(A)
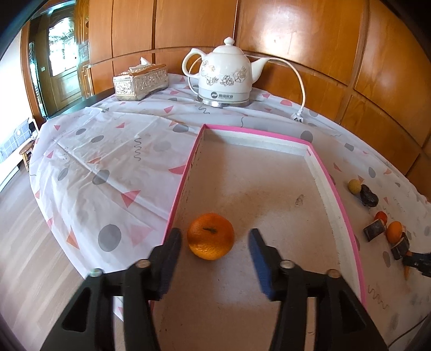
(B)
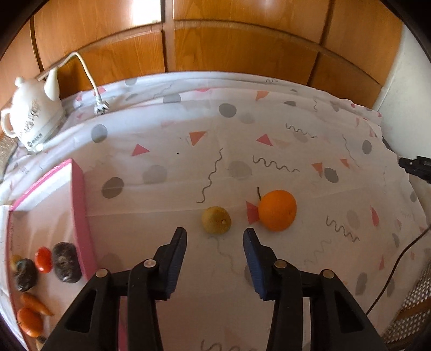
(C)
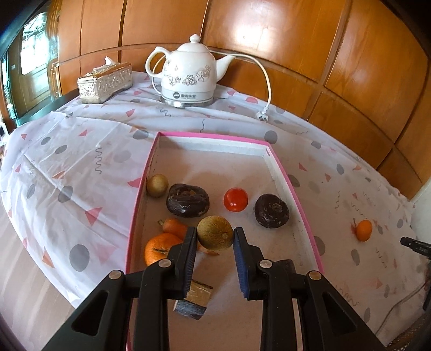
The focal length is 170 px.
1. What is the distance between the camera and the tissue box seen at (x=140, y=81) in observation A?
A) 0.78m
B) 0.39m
B
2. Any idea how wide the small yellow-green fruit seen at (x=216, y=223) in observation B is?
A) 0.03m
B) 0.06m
A
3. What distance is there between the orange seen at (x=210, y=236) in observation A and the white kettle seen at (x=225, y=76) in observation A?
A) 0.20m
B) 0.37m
B
